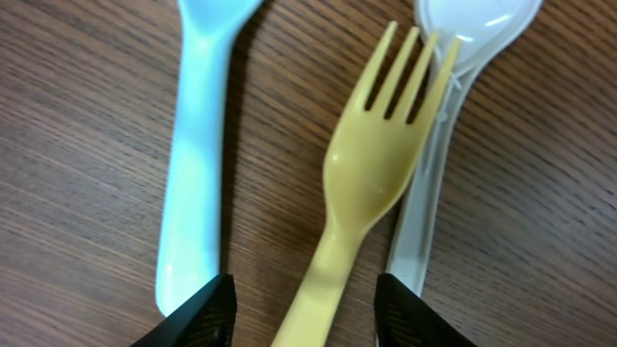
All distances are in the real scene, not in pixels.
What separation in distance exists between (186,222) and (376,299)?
0.062 meters

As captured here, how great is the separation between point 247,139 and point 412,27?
5.7 centimetres

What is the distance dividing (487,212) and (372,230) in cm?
3.8

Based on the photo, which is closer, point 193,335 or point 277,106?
point 193,335

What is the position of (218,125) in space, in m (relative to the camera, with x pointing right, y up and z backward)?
(-0.025, 0.014, -0.091)

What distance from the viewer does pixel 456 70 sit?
0.288 ft

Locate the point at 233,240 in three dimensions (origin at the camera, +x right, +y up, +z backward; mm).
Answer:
(-26, -24, -114)

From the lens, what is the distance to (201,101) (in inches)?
3.42

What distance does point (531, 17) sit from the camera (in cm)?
8.2

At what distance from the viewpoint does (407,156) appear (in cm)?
9.2

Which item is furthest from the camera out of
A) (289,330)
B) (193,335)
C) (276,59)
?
(289,330)

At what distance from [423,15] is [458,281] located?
0.294 ft

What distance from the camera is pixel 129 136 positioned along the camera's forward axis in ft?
0.334

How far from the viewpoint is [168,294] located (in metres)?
0.114

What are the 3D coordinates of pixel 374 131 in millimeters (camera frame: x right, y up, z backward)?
(19, 12, -91)

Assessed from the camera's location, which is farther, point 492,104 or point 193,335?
point 492,104

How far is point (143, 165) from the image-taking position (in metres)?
0.105

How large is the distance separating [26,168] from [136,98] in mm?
49

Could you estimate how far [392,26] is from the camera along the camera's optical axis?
0.283ft

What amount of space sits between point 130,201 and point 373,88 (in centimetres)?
8.9

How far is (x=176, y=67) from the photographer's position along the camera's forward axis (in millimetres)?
94

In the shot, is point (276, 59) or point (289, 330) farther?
point (289, 330)

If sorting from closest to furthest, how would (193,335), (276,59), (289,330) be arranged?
(193,335), (276,59), (289,330)
